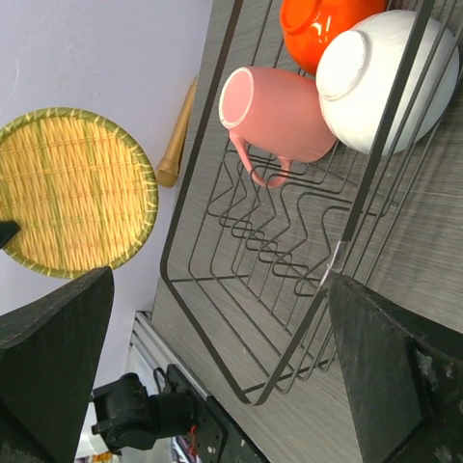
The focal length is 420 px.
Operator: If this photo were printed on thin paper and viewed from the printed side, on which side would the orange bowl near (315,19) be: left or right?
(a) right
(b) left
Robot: a
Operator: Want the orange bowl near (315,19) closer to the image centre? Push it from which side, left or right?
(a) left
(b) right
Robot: b
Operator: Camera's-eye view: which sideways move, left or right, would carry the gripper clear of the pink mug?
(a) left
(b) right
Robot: a
